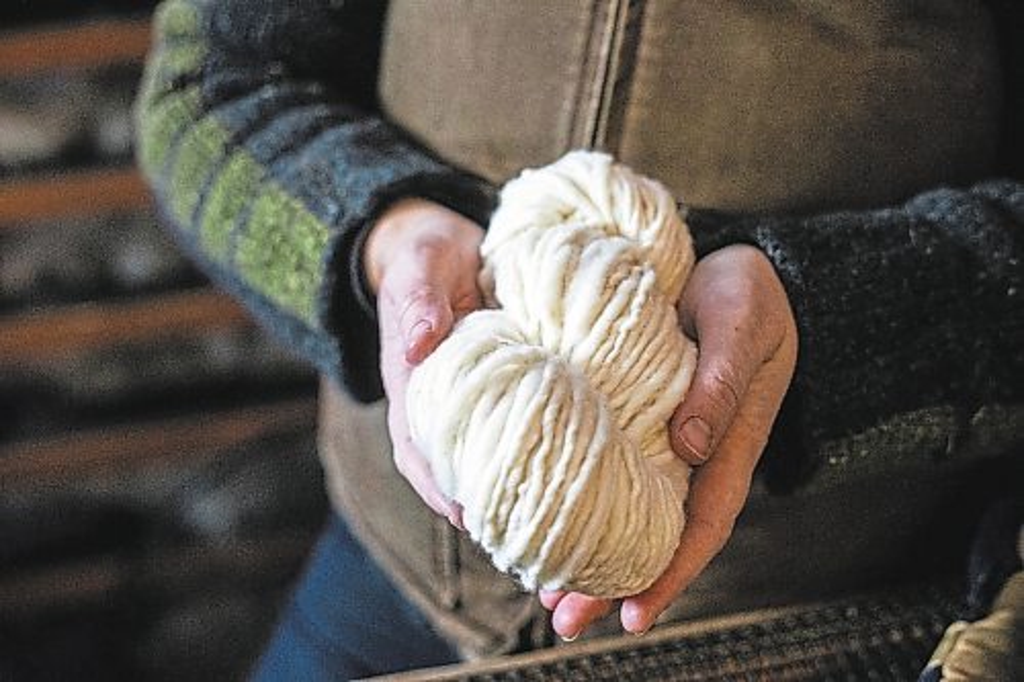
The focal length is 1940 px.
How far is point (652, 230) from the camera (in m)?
0.973
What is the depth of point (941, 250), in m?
1.017
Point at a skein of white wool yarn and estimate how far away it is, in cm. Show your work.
Pixel: (568, 381)
Edges: (551, 586), (584, 152)
Span in pixels = √((584 - 551)² + (586 - 152)²) = 435 px
True span ≈ 20.0 cm
Depth = focal length × true span / span in pixels = 1940 × 20.0 / 435 = 89.2 cm
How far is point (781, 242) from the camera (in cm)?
99.6
